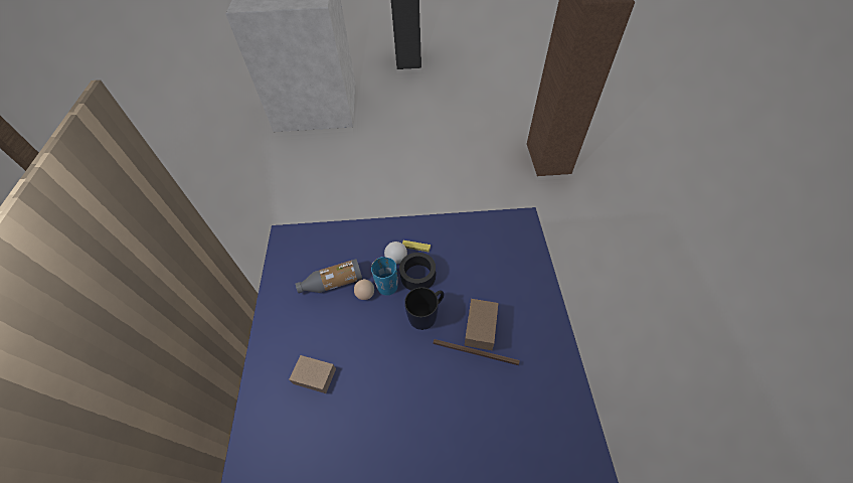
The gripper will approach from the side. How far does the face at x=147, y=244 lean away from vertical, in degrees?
Roughly 0 degrees.
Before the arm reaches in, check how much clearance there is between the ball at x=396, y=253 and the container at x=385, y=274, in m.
Roughly 0.03 m.
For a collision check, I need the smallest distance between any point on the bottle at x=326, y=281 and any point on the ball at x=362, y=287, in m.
Roughly 0.01 m.
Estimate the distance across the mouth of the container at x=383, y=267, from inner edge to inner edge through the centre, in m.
Roughly 0.06 m.
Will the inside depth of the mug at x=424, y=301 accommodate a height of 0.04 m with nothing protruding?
Yep.
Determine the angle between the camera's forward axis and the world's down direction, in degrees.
Roughly 36 degrees.
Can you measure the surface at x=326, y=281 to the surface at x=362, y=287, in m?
Roughly 0.10 m.
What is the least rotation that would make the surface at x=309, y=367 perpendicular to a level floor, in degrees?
Roughly 90 degrees.
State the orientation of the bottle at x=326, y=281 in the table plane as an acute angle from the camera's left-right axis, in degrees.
Roughly 20 degrees.
